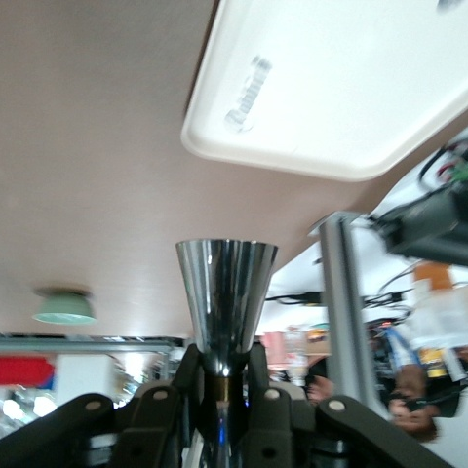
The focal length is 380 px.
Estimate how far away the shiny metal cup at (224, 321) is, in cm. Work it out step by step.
Actual span ≈ 5.0 cm
Endpoints: (222, 376), (227, 240)
Span in pixels = √((227 − 222)² + (376 − 240)²) = 136 px
Depth = focal length × actual span ÷ span in pixels = 380 × 5.0 ÷ 136 = 14.0 cm
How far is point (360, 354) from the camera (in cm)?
43.7
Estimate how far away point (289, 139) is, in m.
0.370
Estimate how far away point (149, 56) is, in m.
0.274
